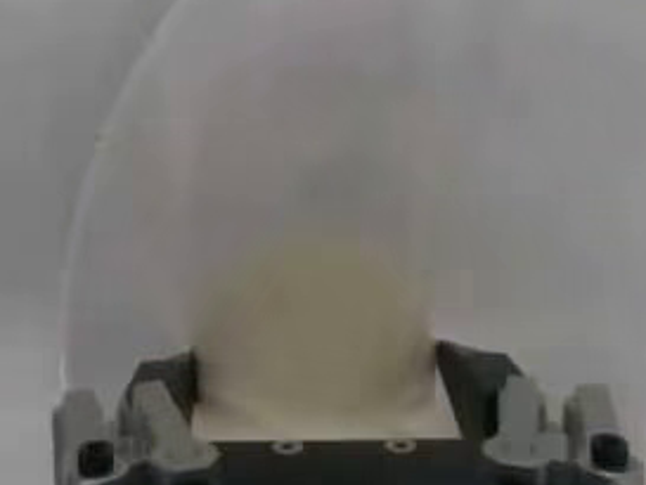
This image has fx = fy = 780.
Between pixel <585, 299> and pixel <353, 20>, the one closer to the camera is pixel <353, 20>.
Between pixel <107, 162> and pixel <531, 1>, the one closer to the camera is pixel <107, 162>.
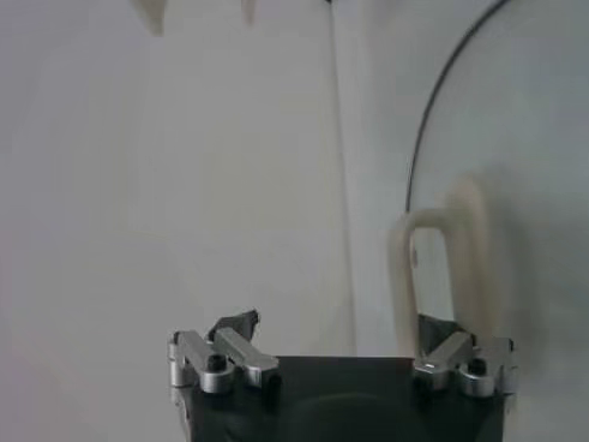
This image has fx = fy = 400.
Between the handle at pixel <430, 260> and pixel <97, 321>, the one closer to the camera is the handle at pixel <430, 260>.
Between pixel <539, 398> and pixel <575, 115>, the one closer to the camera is pixel <575, 115>.
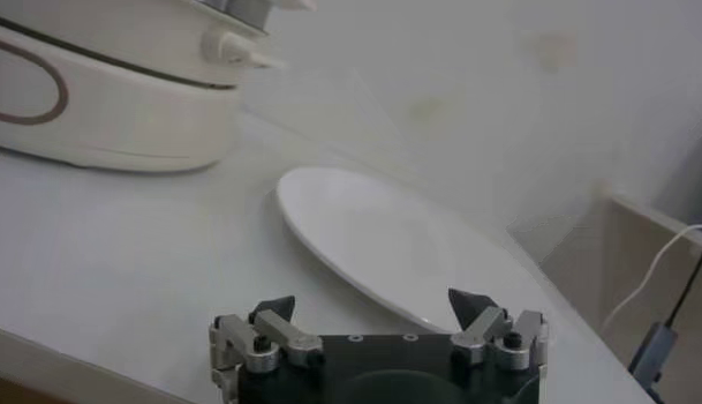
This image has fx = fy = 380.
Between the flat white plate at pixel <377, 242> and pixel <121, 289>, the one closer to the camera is pixel <121, 289>.
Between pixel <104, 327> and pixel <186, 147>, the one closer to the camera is pixel <104, 327>.
